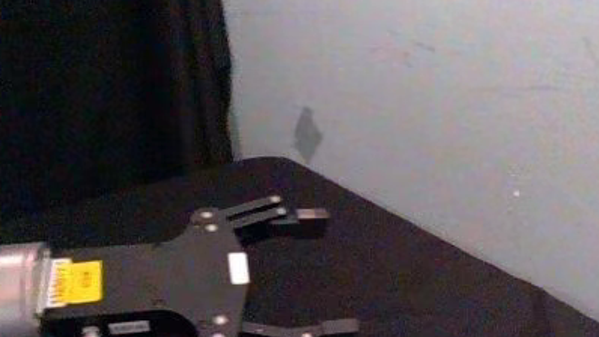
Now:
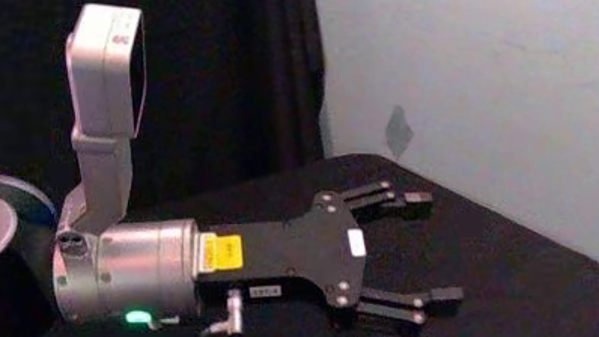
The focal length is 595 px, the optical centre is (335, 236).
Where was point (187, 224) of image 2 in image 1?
[32, 250]
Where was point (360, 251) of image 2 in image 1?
[242, 279]
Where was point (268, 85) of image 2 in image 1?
[169, 83]
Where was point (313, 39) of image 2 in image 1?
[217, 36]
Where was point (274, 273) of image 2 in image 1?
[139, 306]
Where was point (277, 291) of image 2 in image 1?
[144, 326]
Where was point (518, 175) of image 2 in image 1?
[427, 182]
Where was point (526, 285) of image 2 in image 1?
[435, 299]
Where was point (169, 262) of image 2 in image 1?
[5, 297]
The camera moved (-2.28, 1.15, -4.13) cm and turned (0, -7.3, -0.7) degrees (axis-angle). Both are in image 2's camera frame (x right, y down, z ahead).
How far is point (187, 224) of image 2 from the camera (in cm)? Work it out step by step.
Same point in image 1: (32, 250)
Lens distortion: small
Corrected for the turn = (32, 250) rotated by (0, 7.3, 0.7) degrees = (122, 246)
Disparity in x = 122 - 187 = -65 px
Pixels from centre = 122 - 335 = -213 px
Depth = (focal length * move right - pixels from centre * move ahead) / disparity = (595 * (-2.28) - (-213) * (-4.13)) / (-65) = (-1356.6 - 879.69) / (-65) = -2236.29 / (-65) = 34.4 cm
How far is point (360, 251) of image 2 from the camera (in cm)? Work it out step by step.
Same point in image 1: (242, 279)
Lens distortion: small
Corrected for the turn = (242, 279) rotated by (0, 7.3, 0.7) degrees = (318, 278)
Disparity in x = 318 - 360 = -42 px
Pixels from centre = 318 - 335 = -17 px
Depth = (focal length * move right - pixels from centre * move ahead) / disparity = (595 * (-2.28) - (-17) * (-4.13)) / (-42) = (-1356.6 - 70.21) / (-42) = -1426.81 / (-42) = 34.0 cm
